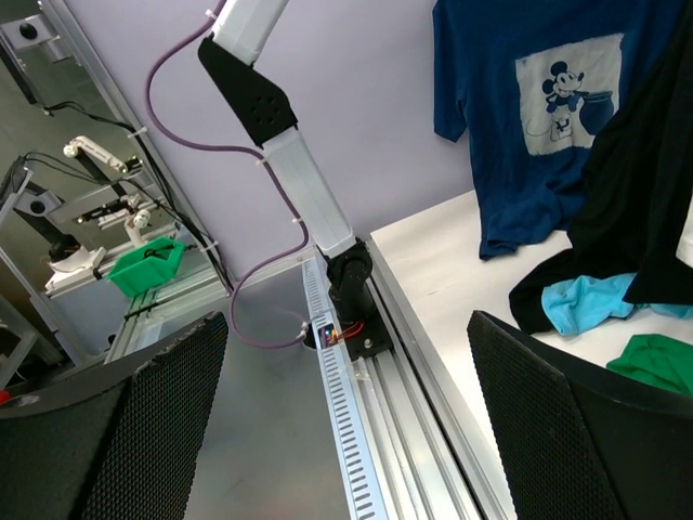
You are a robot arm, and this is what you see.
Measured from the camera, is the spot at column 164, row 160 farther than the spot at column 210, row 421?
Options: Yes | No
Yes

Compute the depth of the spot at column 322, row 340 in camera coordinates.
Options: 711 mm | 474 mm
711 mm

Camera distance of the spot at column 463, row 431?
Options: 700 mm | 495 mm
495 mm

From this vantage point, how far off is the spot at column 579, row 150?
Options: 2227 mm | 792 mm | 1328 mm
792 mm

